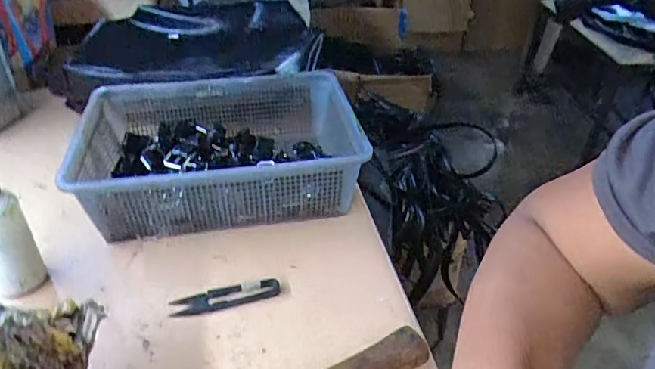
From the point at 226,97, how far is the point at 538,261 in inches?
18.68

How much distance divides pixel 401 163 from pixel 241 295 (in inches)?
31.94

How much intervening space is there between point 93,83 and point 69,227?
0.784 feet

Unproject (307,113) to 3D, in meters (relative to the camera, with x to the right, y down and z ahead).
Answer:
(-0.029, -0.101, 0.729)

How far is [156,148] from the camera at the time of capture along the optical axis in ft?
2.084

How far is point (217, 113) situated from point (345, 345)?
0.373 m

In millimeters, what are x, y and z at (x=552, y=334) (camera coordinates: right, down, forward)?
(119, 80, 270)

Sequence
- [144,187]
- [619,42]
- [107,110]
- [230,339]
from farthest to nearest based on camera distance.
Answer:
[619,42] → [107,110] → [144,187] → [230,339]

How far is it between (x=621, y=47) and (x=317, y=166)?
1.771m

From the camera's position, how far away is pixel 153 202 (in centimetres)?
50.2

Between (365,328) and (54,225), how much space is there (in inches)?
14.01

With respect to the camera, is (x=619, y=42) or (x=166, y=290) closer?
(x=166, y=290)

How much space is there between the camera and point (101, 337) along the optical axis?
1.411ft

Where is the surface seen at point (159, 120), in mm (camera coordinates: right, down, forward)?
(-216, -82, 654)

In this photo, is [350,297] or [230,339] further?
[350,297]

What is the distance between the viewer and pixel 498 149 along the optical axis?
2284mm

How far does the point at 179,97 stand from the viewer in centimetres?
64.5

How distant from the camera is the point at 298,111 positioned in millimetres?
719

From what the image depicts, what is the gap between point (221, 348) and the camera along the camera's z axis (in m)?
0.424

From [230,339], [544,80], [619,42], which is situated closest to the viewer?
[230,339]

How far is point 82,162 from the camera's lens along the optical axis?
20.89 inches

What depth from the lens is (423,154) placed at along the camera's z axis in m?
1.274

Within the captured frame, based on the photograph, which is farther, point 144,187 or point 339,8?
point 339,8
